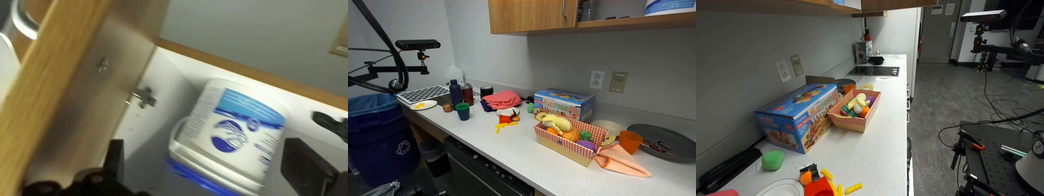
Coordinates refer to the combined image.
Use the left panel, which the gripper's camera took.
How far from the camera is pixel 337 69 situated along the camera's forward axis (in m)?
0.771

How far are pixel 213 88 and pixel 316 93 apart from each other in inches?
7.07

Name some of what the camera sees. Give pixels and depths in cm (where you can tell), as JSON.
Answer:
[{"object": "cabinet door", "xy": [47, 81]}, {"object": "white tub", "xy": [240, 126], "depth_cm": 52.4}]

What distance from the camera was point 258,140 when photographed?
0.528 meters

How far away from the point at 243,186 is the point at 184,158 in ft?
0.359

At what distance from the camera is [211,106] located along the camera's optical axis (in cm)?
55.2

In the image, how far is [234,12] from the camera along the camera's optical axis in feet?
3.018

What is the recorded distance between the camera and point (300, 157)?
146 mm

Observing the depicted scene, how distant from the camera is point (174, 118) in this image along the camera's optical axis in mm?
717

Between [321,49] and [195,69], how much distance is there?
39.6 centimetres

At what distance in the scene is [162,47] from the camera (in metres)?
0.555

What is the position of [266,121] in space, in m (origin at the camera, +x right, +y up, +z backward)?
(0.159, -0.042, -0.533)

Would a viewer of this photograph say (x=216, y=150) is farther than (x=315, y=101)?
Yes

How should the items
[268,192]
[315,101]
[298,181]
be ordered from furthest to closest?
1. [268,192]
2. [315,101]
3. [298,181]

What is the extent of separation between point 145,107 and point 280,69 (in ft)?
1.367

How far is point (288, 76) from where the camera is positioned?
80.7cm

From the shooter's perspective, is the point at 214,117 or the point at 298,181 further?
the point at 214,117

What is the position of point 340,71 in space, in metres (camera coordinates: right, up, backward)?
(0.404, 0.064, -0.768)
